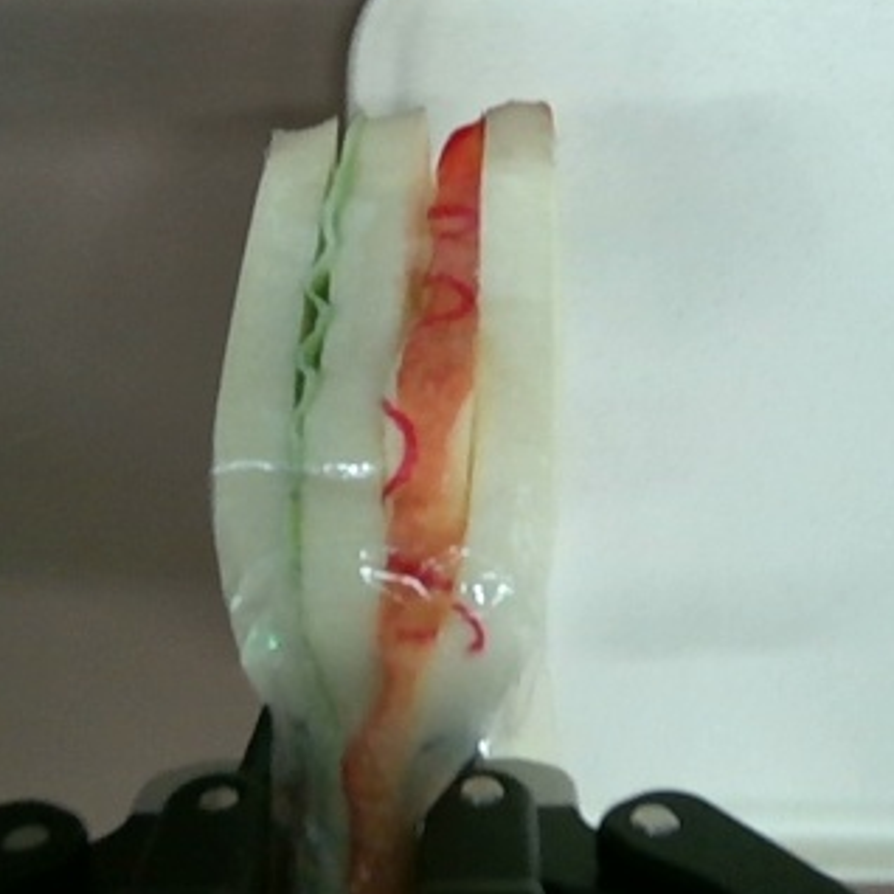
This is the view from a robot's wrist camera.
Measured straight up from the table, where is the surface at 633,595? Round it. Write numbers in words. Zero inches
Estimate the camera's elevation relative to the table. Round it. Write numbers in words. Ten inches
